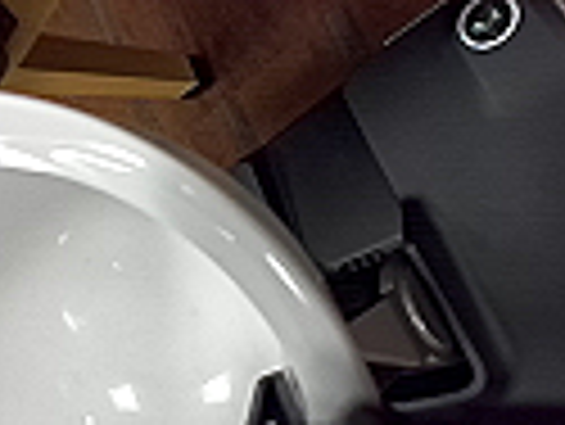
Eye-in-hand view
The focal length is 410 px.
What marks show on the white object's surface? It has bright, shiny spots of reflected light.
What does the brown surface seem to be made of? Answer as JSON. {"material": "wood"}
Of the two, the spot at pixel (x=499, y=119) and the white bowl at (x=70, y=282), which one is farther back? I think the spot at pixel (x=499, y=119).
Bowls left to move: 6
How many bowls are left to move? 6 bowls
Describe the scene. A glossy white bowl-like object fills the lower left, seen from close up. Dark grey machine-like parts are on the right, with a round, shiny fitting near the top. A reddish-brown surface with a yellowish-brown piece on it shows at the upper left.
